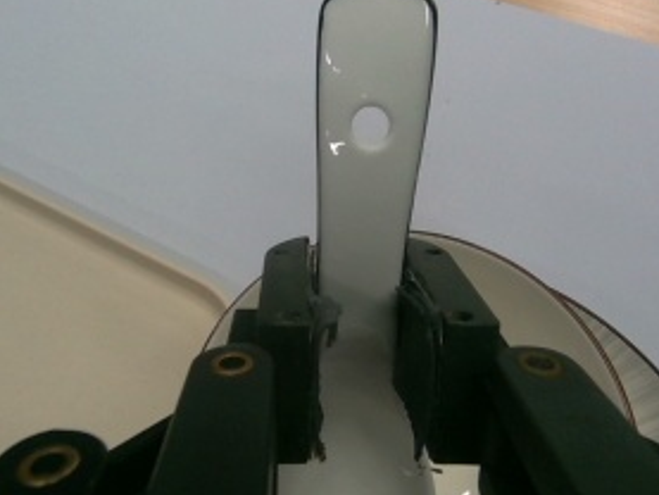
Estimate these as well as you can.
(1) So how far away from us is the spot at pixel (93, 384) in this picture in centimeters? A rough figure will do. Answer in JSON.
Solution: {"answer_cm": 21}
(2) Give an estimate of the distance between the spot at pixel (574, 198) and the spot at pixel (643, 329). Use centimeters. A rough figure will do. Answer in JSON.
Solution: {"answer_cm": 7}
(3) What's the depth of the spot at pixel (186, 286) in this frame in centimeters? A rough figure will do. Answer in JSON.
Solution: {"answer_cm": 22}
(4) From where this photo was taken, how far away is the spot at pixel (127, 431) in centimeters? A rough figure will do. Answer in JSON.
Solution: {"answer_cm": 20}
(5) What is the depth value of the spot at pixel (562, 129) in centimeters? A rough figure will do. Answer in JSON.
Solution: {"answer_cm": 27}
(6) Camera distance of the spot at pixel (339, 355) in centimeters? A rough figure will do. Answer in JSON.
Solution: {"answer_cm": 10}
